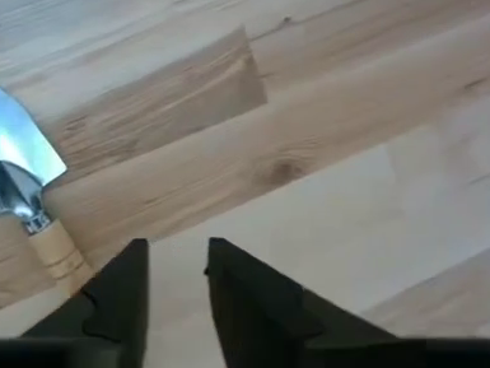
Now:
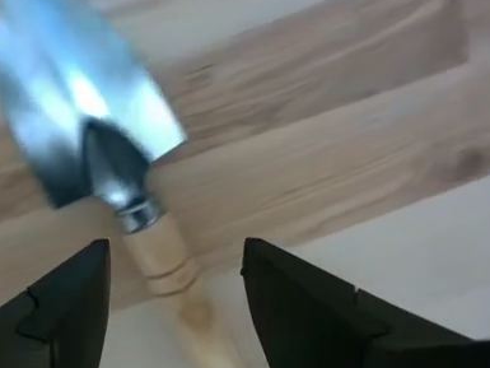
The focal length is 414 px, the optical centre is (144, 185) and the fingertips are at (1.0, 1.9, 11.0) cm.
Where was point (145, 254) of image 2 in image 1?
[43, 249]
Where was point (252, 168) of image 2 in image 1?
[121, 186]
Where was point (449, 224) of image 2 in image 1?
[275, 216]
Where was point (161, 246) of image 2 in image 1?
[52, 243]
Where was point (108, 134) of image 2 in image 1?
[12, 169]
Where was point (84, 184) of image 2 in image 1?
out of view
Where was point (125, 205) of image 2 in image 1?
[29, 217]
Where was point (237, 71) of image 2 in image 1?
[103, 120]
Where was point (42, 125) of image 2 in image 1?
out of view
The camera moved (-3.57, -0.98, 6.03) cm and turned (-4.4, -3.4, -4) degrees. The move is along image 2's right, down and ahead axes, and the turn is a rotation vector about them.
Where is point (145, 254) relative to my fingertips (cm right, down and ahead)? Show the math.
Match in image 1: (43, 249)
Lens distortion: small
Corrected for the turn = (43, 249) rotated by (4.4, 3.4, 4) degrees = (66, 210)
Parallax in x = 66 - 145 = -79 px
Pixels from centre = 66 - 144 = -78 px
Depth = (focal length * move right - pixels from centre * move ahead) / parallax = (414 * (-3.57) - (-78) * 6.03) / (-79) = (-1477.98 - (-470.34)) / (-79) = -1007.64 / (-79) = 12.8 cm
Right of the camera = (x - centre x) * depth / focal length = (145 - 144) * 12.8 / 414 = 0.0 cm
Down from the camera = (y - centre y) * depth / focal length = (254 - 185) * 12.8 / 414 = 2.1 cm
From the fingertips = (right, down, depth) - fingertips = (0.0, 2.1, 12.8) - (1.0, 1.9, 11.0) = (-1.0, 0.2, 1.8) cm
Between the fingers? no
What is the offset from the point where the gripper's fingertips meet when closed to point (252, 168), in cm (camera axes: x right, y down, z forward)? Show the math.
Match in image 1: (121, 186)
Lens distortion: small
Corrected for the turn = (121, 186) rotated by (4.4, 3.4, 4) degrees = (147, 153)
Parallax in x = 147 - 252 = -105 px
Pixels from centre = 147 - 144 = 3 px
Depth = (focal length * move right - pixels from centre * move ahead) / parallax = (414 * (-3.57) - 3 * 6.03) / (-105) = (-1477.98 - 18.09) / (-105) = -1496.07 / (-105) = 14.2 cm
Right of the camera = (x - centre x) * depth / focal length = (252 - 144) * 14.2 / 414 = 3.7 cm
Down from the camera = (y - centre y) * depth / focal length = (168 - 185) * 14.2 / 414 = -0.6 cm
From the fingertips = (right, down, depth) - fingertips = (3.7, -0.6, 14.2) - (1.0, 1.9, 11.0) = (2.7, -2.5, 3.2) cm
Between the fingers? no
